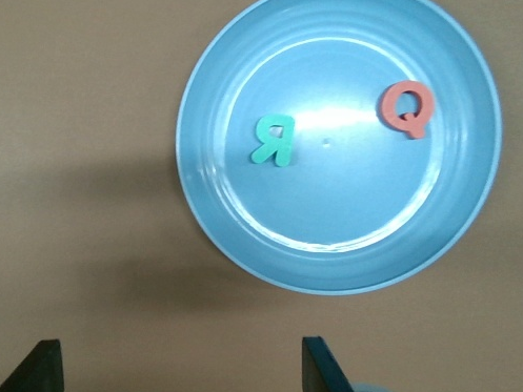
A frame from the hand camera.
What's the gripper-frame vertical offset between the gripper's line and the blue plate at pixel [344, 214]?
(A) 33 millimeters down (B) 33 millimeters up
(B) 33 millimeters up
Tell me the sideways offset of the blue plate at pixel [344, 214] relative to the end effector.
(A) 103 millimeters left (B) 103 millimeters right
(B) 103 millimeters right
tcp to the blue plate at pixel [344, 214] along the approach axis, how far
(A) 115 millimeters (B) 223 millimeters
(A) 115 millimeters
